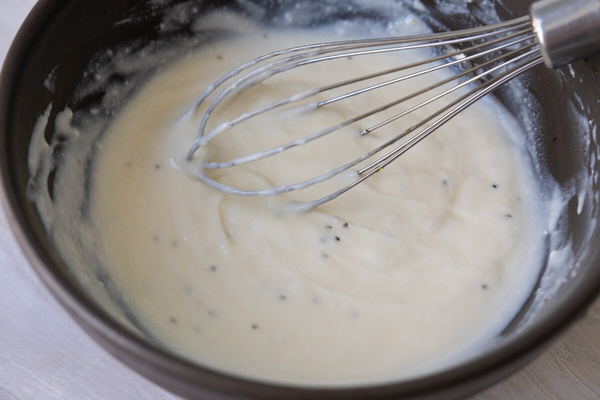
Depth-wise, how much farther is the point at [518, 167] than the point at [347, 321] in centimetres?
3.7 centimetres.
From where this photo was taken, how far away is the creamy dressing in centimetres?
24.5 centimetres.
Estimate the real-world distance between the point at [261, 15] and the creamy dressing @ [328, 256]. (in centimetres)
9.5 centimetres.
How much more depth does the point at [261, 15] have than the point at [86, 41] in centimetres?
3.9 centimetres.
